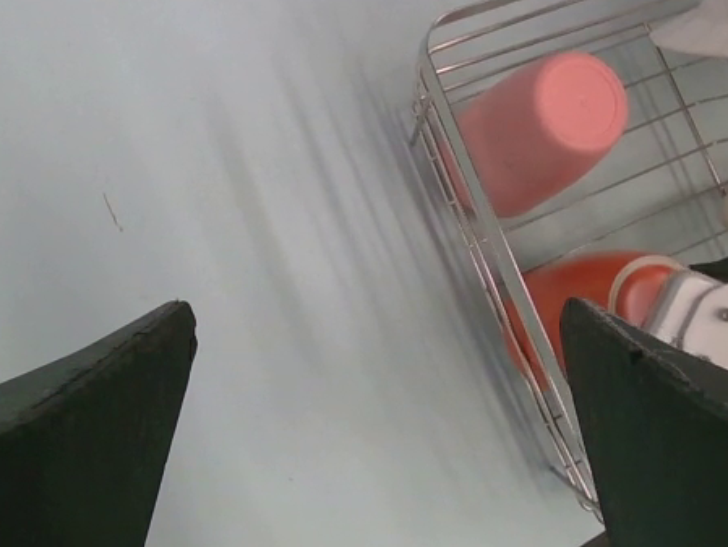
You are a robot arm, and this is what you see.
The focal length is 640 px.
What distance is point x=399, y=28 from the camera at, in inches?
About 17 in.
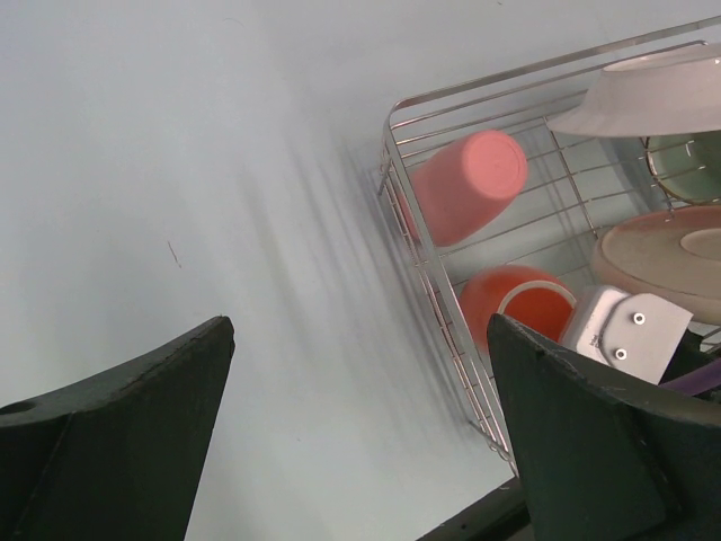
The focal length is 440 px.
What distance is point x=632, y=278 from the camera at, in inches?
About 14 in.
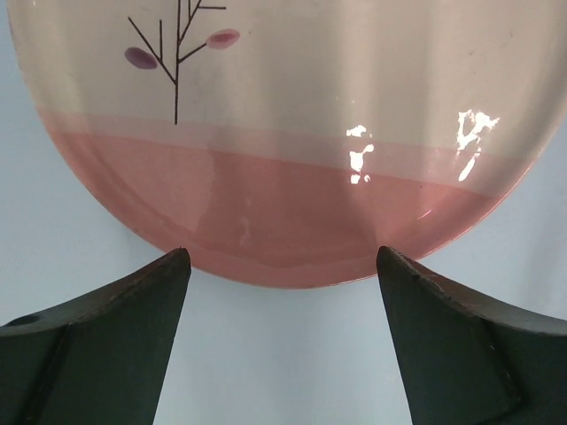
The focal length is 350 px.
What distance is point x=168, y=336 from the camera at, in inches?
About 5 in.
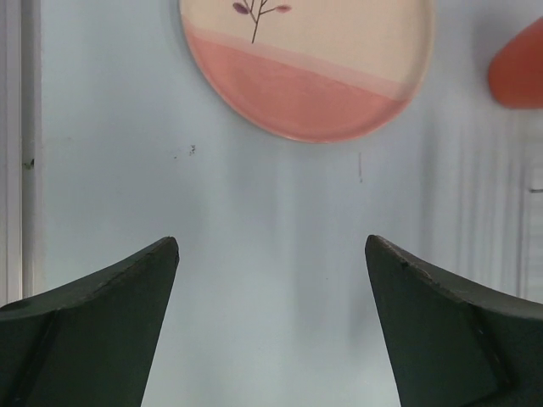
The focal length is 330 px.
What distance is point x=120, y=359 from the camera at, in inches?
About 4 in.
